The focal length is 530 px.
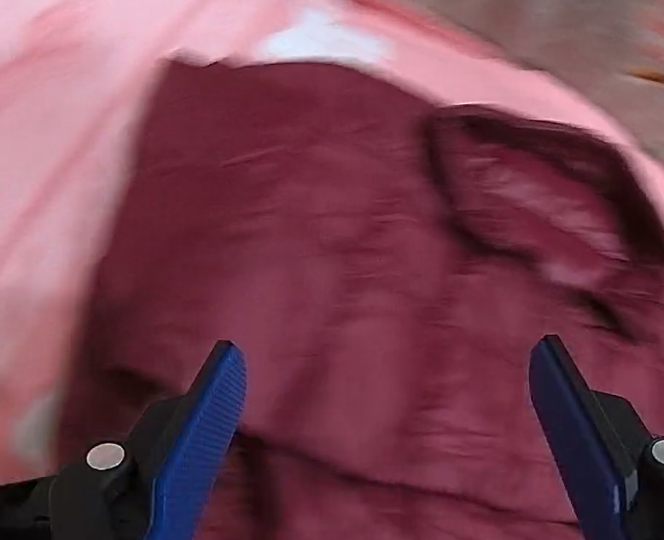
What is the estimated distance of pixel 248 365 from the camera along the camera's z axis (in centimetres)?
24.2

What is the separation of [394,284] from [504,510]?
14.2 cm

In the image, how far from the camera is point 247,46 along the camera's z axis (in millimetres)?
349

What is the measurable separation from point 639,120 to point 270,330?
0.450 m

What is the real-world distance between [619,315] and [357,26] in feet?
1.065

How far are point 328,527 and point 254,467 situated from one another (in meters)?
0.042

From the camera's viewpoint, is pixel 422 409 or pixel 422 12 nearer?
pixel 422 409

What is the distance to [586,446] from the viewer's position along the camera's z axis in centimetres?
7.7

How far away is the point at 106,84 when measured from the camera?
27.7 centimetres

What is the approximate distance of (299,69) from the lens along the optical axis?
33.9 centimetres

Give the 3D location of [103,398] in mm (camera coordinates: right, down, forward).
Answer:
(-98, 56, 207)

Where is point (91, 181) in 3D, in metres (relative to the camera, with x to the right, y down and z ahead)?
(-0.131, -0.045, 0.262)

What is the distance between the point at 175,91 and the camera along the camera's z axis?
285 mm

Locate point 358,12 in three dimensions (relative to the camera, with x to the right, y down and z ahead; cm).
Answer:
(2.0, -23.7, 44.6)

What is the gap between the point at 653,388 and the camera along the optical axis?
0.331 m

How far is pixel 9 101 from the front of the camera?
0.243 m

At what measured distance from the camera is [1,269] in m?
0.221

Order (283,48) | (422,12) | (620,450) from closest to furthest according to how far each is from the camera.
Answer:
1. (620,450)
2. (283,48)
3. (422,12)

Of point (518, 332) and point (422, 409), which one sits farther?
point (518, 332)

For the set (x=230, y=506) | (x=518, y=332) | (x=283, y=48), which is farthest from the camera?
(x=283, y=48)

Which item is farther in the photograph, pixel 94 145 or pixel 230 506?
pixel 94 145

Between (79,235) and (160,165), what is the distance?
0.055 m
